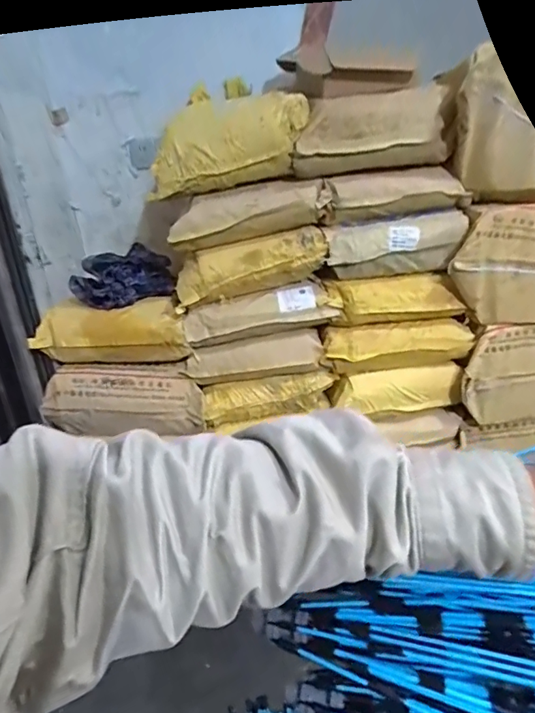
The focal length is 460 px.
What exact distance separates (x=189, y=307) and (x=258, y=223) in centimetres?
28.5

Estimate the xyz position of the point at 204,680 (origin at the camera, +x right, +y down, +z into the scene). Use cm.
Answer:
(-14.0, 72.3, 103.2)

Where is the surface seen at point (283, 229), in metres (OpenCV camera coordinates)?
(0.042, -0.336, 1.226)

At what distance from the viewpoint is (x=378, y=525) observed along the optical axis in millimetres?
226

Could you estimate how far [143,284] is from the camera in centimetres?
133.3

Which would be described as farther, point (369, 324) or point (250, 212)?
point (369, 324)

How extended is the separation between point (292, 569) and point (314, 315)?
108.1 centimetres

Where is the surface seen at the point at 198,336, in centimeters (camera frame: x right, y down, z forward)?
(-19.0, -5.4, 126.8)

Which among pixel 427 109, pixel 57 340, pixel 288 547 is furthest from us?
pixel 57 340

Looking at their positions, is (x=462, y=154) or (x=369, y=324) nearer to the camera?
(x=462, y=154)

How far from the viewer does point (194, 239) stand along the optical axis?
3.876ft

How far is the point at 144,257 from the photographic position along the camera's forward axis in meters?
1.326

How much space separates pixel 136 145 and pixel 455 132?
1052mm

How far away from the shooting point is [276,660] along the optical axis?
3.352 ft

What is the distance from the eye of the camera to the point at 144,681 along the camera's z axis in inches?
41.14

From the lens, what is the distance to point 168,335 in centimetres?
127.1

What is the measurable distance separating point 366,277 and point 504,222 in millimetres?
354

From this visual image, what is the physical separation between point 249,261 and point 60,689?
3.710 feet

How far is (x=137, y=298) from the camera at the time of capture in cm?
134.1

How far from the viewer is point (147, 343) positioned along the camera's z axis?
127.2 centimetres

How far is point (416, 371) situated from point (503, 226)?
445 millimetres

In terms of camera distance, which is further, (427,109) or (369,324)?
(369,324)

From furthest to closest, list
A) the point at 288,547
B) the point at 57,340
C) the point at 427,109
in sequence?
the point at 57,340 → the point at 427,109 → the point at 288,547
